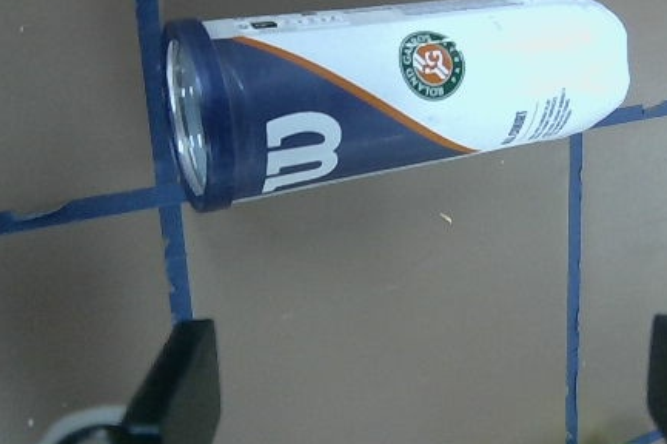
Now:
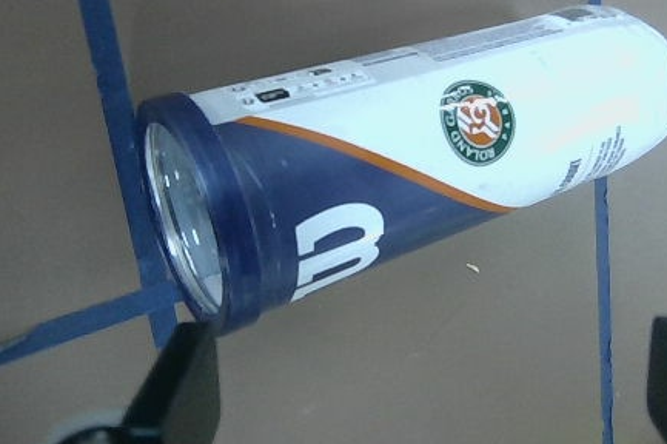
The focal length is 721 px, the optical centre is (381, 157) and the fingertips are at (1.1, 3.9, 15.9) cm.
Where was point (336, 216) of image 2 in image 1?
[301, 120]
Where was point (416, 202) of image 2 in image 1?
[372, 123]
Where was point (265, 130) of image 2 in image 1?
[252, 47]
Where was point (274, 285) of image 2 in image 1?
[247, 172]
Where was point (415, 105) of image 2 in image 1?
[378, 44]
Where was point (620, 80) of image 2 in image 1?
[568, 49]
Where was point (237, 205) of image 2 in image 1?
[222, 102]
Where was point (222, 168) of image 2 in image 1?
[214, 73]
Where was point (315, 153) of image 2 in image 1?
[289, 69]
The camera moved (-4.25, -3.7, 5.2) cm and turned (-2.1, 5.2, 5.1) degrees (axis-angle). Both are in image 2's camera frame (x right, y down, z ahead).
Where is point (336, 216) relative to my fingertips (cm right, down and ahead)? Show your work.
Same point in image 1: (301, 120)
Lens distortion: small
With the camera's turn undone = (301, 120) rotated by (2.1, -5.2, -5.1) degrees = (229, 103)
Parallax in y = 103 - 216 = -113 px
Pixels from centre = 103 - 157 = -54 px
Depth = (focal length · move down - pixels from centre · move ahead) / parallax = (721 · (-3.7) - (-54) · 5.2) / (-113) = (-2667.7 - (-280.8)) / (-113) = -2386.9 / (-113) = 21.1 cm
Right of the camera = (x - centre x) · depth / focal length = (336 - 381) · 21.1 / 721 = -1.3 cm
Down from the camera = (y - centre y) · depth / focal length = (216 - 157) · 21.1 / 721 = 1.7 cm
Offset = (right, down, depth) - fingertips = (-1.3, 1.7, 21.1) - (1.1, 3.9, 15.9) = (-2.4, -2.2, 5.2) cm
Between the fingers? no
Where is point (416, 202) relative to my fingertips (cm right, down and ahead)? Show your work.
Same point in image 1: (372, 123)
Lens distortion: small
With the camera's turn undone = (372, 123) rotated by (2.1, -5.2, -5.1) degrees = (302, 100)
Parallax in x = 302 - 416 = -114 px
Pixels from centre = 302 - 381 = -79 px
Depth = (focal length · move right - pixels from centre · move ahead) / parallax = (721 · (-4.25) - (-79) · 5.2) / (-114) = (-3064.25 - (-410.8)) / (-114) = -2653.45 / (-114) = 23.3 cm
Right of the camera = (x - centre x) · depth / focal length = (416 - 381) · 23.3 / 721 = 1.1 cm
Down from the camera = (y - centre y) · depth / focal length = (202 - 157) · 23.3 / 721 = 1.5 cm
Offset = (right, down, depth) - fingertips = (1.1, 1.5, 23.3) - (1.1, 3.9, 15.9) = (0.0, -2.4, 7.4) cm
Between the fingers? no
